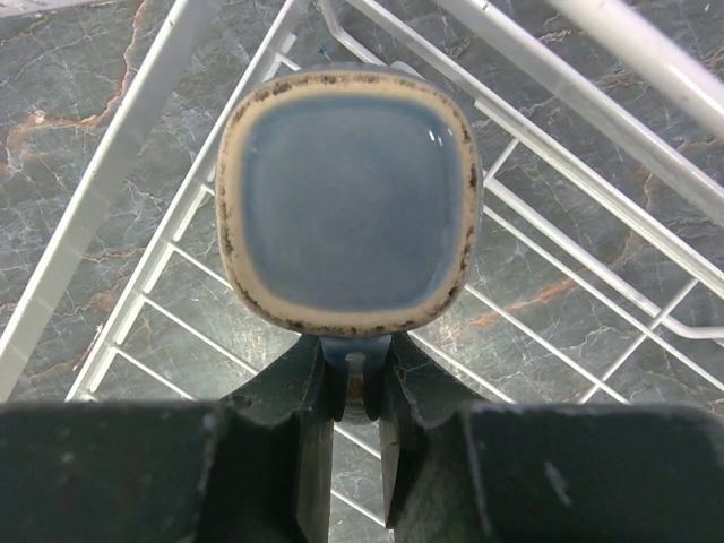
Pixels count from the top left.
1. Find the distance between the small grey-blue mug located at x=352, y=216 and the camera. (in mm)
69 mm
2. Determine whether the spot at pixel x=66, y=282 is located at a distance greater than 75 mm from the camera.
yes
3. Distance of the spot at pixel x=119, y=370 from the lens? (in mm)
235 mm
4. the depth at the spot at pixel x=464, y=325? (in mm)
216 mm
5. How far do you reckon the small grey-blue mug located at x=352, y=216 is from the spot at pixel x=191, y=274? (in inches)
6.8 in
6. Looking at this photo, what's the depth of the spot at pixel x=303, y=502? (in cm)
6.6 cm
